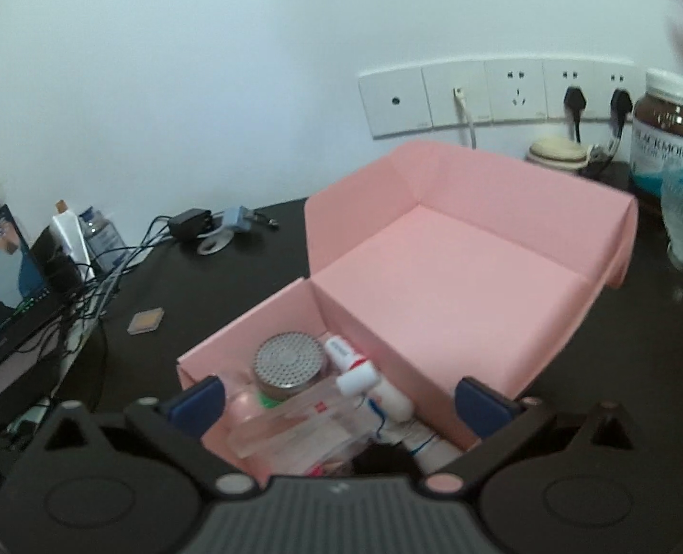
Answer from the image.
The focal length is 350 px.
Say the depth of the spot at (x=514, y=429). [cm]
7.0
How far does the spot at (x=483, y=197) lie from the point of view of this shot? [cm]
23.8
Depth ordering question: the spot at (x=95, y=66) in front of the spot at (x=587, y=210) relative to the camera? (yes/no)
no
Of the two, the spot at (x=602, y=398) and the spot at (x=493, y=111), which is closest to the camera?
spot at (x=602, y=398)
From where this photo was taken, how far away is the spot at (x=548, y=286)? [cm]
18.2
